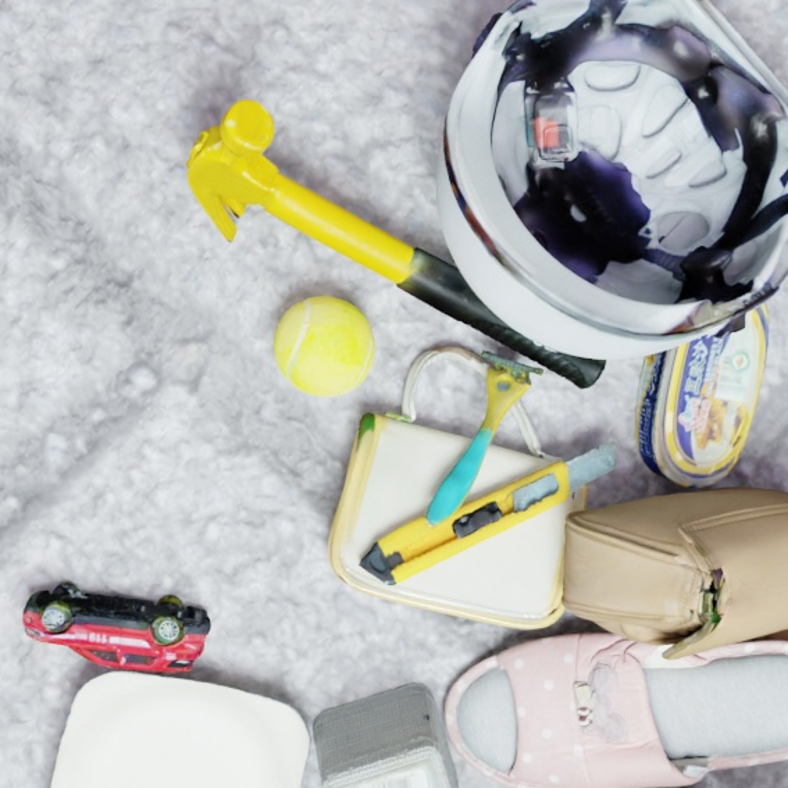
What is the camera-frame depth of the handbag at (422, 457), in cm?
86.9
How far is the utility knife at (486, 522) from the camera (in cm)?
83.4
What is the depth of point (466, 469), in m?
0.817
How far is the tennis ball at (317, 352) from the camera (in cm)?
82.9
